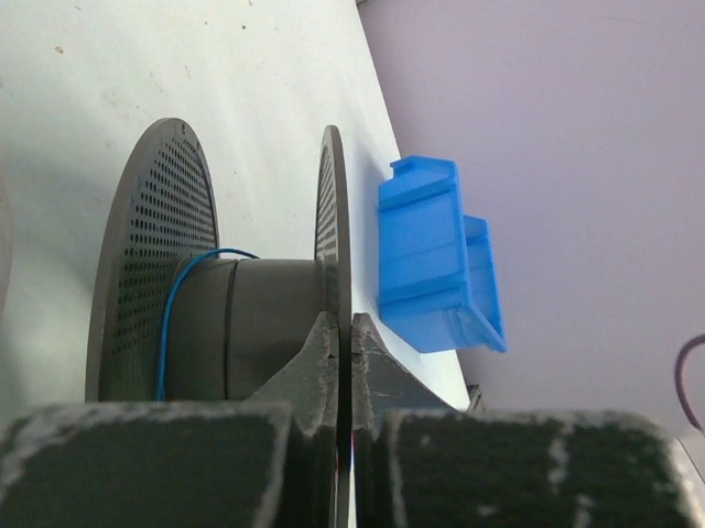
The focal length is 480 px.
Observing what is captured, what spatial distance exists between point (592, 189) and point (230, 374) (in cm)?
71.5

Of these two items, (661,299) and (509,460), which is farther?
(661,299)

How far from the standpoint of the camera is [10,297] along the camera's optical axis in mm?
209

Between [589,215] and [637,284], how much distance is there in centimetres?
12.9

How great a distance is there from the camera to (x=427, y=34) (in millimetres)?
794

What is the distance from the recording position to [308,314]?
17.8 cm

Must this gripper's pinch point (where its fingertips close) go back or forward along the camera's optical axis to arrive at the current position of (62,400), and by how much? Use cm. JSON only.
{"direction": "forward", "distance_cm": 6.9}

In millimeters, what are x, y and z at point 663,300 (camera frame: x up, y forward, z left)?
(-57, 718, -477)

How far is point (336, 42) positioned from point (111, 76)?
427mm

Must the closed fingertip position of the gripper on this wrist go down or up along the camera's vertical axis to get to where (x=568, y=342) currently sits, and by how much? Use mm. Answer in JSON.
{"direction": "down", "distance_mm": 112}

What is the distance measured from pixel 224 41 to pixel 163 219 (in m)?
0.302

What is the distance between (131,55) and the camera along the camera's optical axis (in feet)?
1.014

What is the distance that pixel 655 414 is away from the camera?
0.746 metres

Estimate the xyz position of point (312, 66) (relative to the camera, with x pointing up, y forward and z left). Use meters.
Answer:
(0.234, 0.561, 0.048)

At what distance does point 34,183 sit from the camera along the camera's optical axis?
23.2 cm

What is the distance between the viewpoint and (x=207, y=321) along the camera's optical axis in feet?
0.577

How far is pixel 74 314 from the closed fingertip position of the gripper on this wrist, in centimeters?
16.1

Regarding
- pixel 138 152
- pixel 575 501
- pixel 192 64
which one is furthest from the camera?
pixel 192 64

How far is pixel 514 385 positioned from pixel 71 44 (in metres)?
0.791

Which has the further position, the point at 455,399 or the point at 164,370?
the point at 455,399

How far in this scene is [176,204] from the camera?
0.180 m

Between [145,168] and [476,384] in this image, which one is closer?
[145,168]

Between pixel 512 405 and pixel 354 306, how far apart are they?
0.480 m

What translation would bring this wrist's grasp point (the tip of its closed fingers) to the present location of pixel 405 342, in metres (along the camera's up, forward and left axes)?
(-0.081, 0.454, -0.069)

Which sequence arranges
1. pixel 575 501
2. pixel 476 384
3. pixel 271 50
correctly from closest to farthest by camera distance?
pixel 575 501 < pixel 271 50 < pixel 476 384

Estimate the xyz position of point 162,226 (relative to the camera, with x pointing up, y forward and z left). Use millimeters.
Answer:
(13, 165, 66)

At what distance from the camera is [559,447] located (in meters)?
0.033
